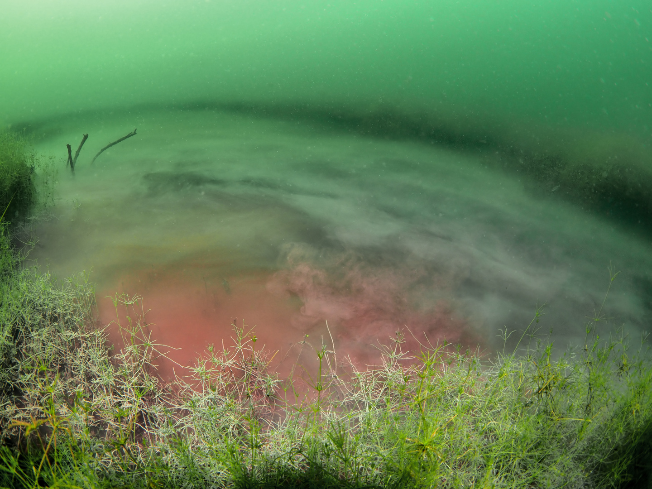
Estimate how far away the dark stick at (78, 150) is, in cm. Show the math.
Edges: (87, 133), (71, 169)
Physical span ≈ 16.8 cm
Apparent span = √((87 − 71)² + (169 − 133)²) = 39 px
Focal length ≈ 430 px
Depth = focal length × physical span / apparent span = 430 × 16.8 / 39 = 185.2 cm
